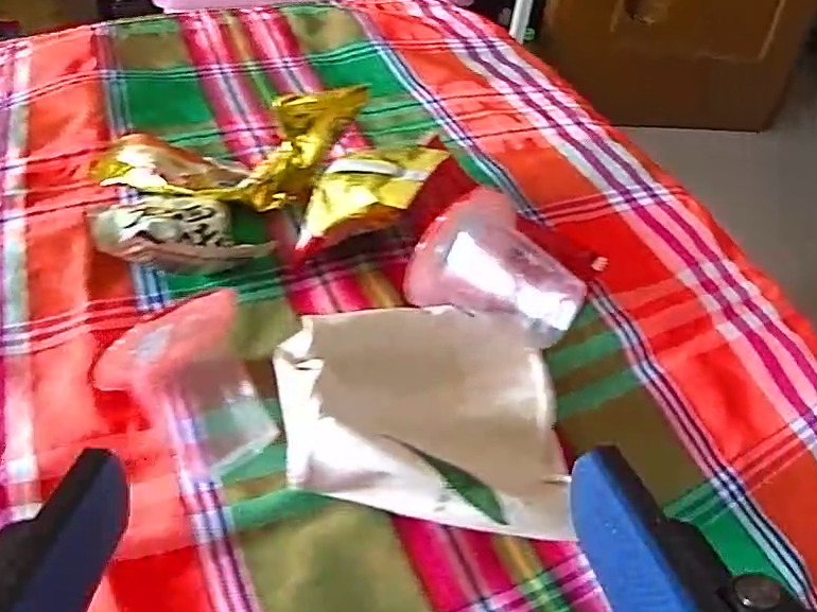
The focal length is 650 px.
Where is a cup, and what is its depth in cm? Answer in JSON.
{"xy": [470, 260], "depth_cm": 18.9}
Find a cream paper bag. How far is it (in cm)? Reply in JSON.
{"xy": [411, 413], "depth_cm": 16.7}
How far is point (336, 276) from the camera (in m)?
0.240
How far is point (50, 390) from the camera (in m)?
0.190
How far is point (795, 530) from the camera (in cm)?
17.1
